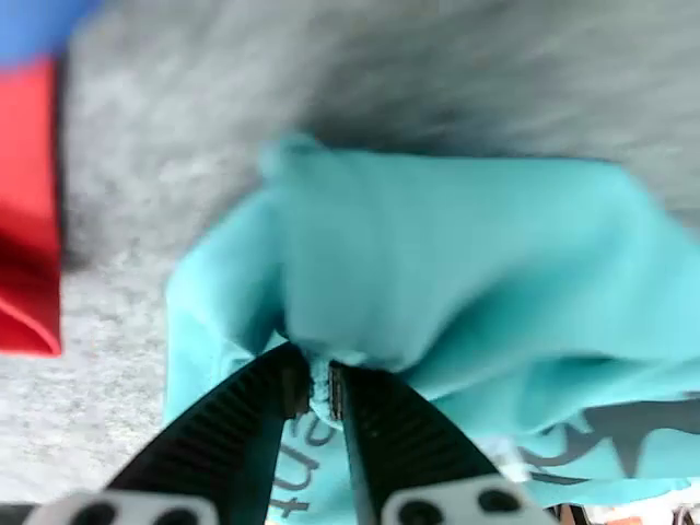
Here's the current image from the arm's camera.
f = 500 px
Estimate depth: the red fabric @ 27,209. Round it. approx. 8 centimetres
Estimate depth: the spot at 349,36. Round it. approx. 6 centimetres
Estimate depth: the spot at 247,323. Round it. approx. 10 centimetres
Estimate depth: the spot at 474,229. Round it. approx. 8 centimetres
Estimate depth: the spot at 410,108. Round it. approx. 7 centimetres
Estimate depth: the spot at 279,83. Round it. approx. 7 centimetres
